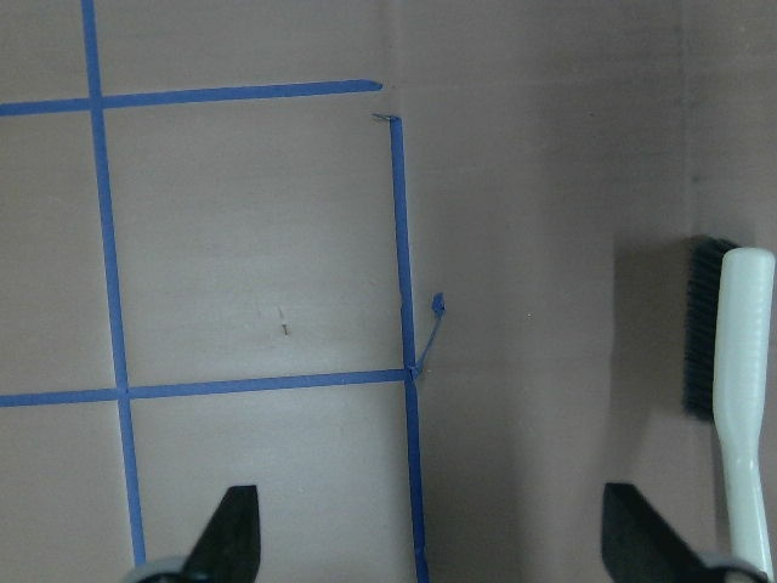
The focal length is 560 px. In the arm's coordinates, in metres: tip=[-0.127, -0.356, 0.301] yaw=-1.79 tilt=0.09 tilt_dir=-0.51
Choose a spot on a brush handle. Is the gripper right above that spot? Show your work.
Brush handle: pixel (748, 267)
Going straight down, the gripper lands at: (400, 352)
Error right in the image ≈ 0.256 m
Error up in the image ≈ 0.066 m
Image right, in the arm's axes = (cos(yaw), sin(yaw)) = (cos(-1.79), sin(-1.79)) = (-0.217, -0.976)
Image up, in the arm's axes = (-sin(yaw), cos(yaw)) = (0.976, -0.217)
Move = error right * image right + error up * image up = 0.256 * (-0.217, -0.976) + 0.066 * (0.976, -0.217) = (0.009, -0.264) m
New position = tip + move = (-0.127, -0.356) + (0.009, -0.264) = (-0.118, -0.620) m
Distance to move = sqrt(0.009^2 + (-0.264)^2) = 0.264 m
Lined up (within 0.02 m)? 0.264 >= 0.02, so no
